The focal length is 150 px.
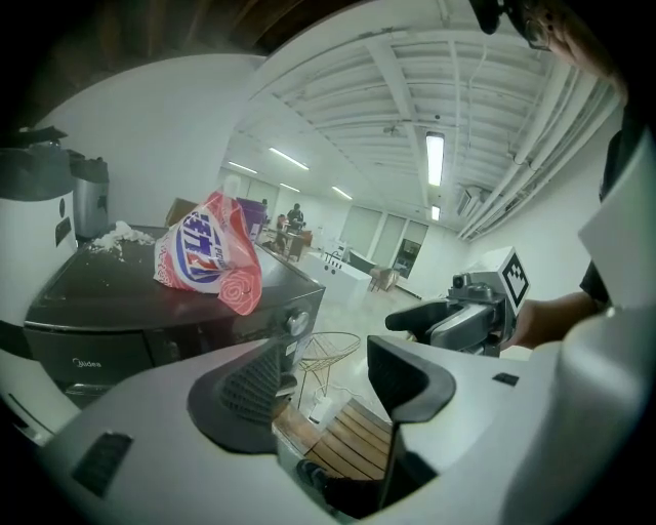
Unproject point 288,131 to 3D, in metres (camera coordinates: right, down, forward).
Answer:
(-0.642, -2.453, 2.291)

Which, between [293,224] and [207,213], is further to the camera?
[293,224]

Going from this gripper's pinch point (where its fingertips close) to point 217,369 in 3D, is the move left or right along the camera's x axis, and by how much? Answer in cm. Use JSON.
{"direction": "left", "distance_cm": 5.2}

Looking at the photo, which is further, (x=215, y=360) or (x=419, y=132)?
(x=419, y=132)

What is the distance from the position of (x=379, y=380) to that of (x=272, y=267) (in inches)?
16.63

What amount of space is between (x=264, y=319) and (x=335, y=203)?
5.04m

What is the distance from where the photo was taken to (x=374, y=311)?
304.0 cm

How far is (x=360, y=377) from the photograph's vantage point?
1.36m

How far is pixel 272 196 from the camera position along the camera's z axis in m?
4.43

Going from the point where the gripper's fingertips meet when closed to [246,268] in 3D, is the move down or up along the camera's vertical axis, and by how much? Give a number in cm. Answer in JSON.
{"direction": "up", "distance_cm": 4.8}

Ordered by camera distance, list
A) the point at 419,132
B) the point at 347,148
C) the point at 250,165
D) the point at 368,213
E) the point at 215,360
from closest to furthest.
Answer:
the point at 215,360, the point at 419,132, the point at 347,148, the point at 250,165, the point at 368,213

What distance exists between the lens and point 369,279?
10.417 ft

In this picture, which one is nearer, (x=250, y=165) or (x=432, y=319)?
(x=432, y=319)

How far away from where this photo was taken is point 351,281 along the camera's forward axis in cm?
284.4

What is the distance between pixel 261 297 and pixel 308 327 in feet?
0.59

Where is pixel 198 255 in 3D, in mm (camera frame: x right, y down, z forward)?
(-187, -14, 194)

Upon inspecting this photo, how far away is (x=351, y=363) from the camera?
1534 mm

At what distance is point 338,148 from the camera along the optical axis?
8.300ft

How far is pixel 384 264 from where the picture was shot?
4.65m

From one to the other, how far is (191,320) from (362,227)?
5.07m

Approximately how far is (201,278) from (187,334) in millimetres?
88

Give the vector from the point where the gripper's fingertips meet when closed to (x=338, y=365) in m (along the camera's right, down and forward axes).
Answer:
(0.152, 1.005, 1.345)

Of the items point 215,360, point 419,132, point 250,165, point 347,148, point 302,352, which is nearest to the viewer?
point 215,360

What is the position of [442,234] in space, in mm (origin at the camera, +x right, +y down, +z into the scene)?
(3462, -895, 3825)

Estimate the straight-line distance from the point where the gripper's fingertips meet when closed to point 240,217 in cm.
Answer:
18.8

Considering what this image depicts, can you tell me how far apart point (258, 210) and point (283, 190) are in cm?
502.8

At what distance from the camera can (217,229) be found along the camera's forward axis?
0.705 feet
